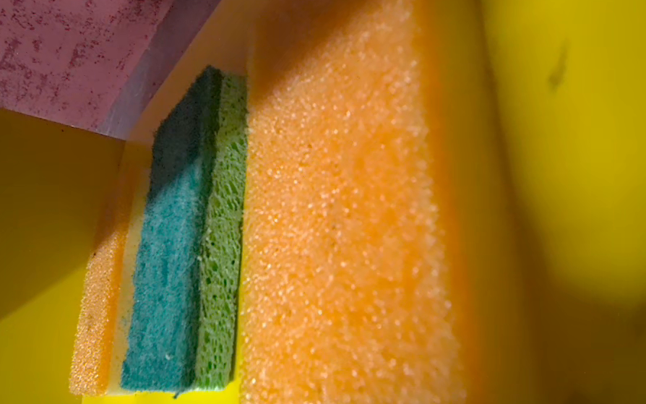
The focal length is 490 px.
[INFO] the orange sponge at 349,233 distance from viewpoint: 4 in
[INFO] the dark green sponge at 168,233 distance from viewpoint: 8 in
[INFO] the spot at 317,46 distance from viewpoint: 5 in
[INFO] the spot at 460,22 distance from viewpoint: 4 in
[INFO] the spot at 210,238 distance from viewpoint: 7 in
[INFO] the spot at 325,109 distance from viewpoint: 4 in
